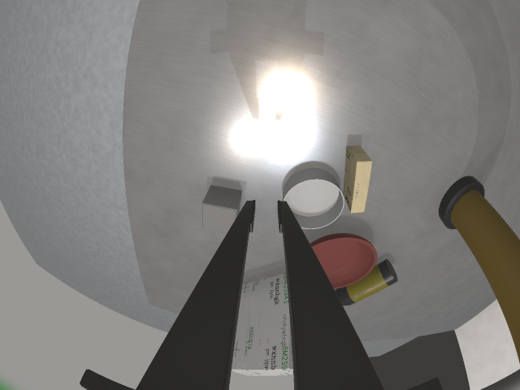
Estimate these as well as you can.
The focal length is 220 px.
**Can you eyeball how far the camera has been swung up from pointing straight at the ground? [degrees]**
Approximately 35 deg

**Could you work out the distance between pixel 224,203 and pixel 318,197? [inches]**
Approximately 4.4in

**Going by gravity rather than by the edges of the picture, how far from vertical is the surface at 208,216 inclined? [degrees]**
Approximately 90 deg

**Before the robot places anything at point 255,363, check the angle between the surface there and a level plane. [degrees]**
Approximately 90 deg

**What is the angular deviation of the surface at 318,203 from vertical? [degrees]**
Approximately 90 deg

